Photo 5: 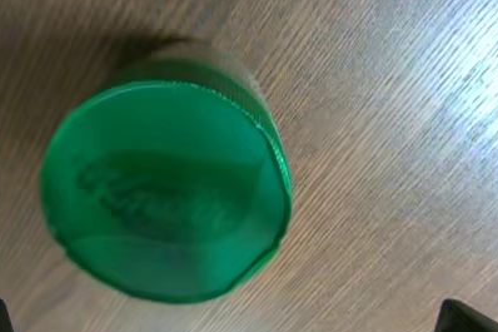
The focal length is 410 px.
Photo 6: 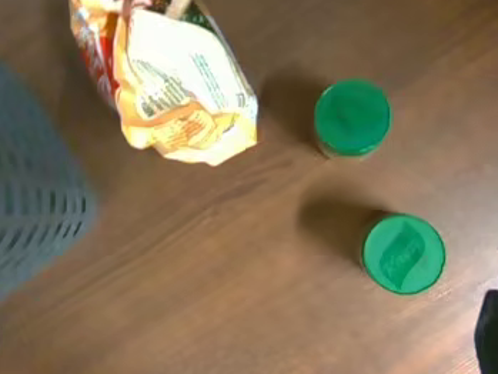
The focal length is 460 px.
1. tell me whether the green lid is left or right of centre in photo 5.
left
